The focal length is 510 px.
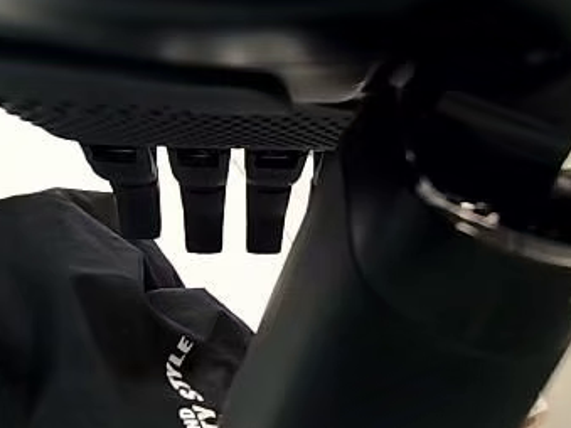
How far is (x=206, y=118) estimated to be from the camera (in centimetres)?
7.5

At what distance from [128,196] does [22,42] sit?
101 millimetres

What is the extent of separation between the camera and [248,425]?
0.242 feet

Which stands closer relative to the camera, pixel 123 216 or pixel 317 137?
pixel 317 137

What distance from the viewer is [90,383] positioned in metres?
0.265

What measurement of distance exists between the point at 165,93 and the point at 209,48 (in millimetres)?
12

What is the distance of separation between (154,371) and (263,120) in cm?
26.1

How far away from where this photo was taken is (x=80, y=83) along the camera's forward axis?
0.061 metres

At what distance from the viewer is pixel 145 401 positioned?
0.925 feet

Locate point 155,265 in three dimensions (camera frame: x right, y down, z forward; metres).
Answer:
(-0.105, 0.042, 0.406)

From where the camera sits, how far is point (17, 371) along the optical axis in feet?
0.812

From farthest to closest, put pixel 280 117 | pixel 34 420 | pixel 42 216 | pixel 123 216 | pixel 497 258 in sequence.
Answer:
pixel 42 216 > pixel 34 420 > pixel 123 216 > pixel 280 117 > pixel 497 258

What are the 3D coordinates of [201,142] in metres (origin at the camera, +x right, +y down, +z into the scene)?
(-0.015, -0.012, 0.089)

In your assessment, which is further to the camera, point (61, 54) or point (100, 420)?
point (100, 420)

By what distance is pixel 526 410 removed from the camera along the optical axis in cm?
6.5

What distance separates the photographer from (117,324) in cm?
30.2

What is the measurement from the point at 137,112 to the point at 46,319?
0.241 metres

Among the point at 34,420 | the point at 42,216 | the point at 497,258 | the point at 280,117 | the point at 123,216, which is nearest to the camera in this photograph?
the point at 497,258

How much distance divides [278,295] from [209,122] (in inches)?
1.10

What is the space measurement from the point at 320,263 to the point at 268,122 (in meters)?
0.024

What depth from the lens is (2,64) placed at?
0.184 feet

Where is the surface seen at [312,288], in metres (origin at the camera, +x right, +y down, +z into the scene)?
(0.003, 0.010, 0.067)
